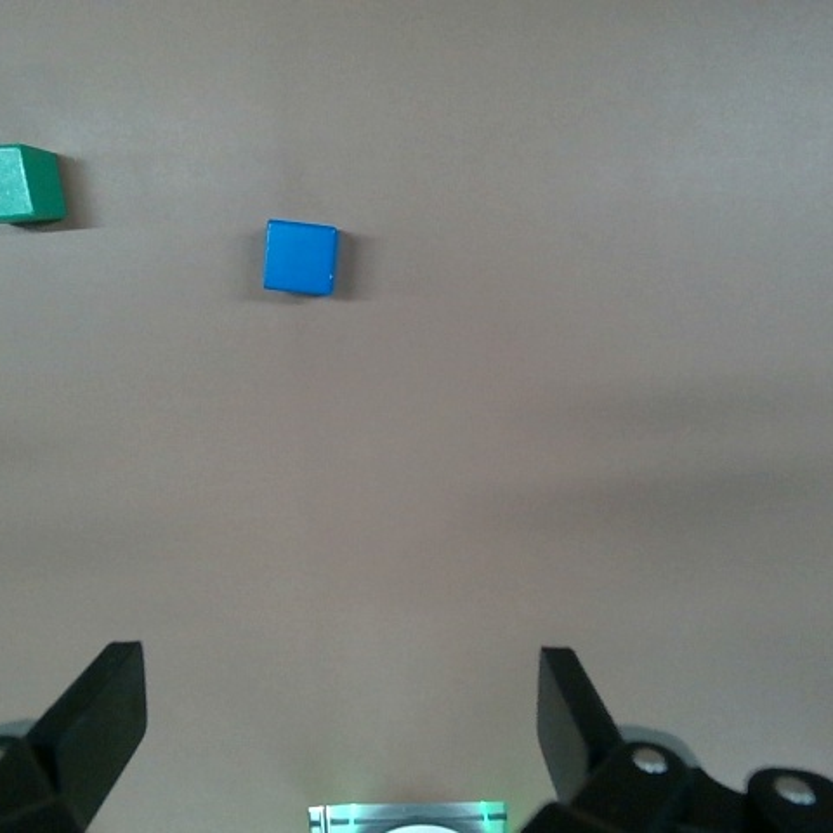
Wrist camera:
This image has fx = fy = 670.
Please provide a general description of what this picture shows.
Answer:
The picture shows a blue block and a green block resting on a plain greyish-brown surface, with the black fingers of a gripper visible at the lower edge.
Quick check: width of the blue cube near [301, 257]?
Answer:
Probably around 5.2 cm.
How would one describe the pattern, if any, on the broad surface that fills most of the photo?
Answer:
Plain, without a printed pattern
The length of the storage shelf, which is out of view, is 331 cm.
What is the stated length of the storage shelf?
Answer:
The stated length of the storage shelf is 331 cm.
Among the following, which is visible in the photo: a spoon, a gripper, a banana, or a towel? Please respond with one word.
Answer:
Gripper
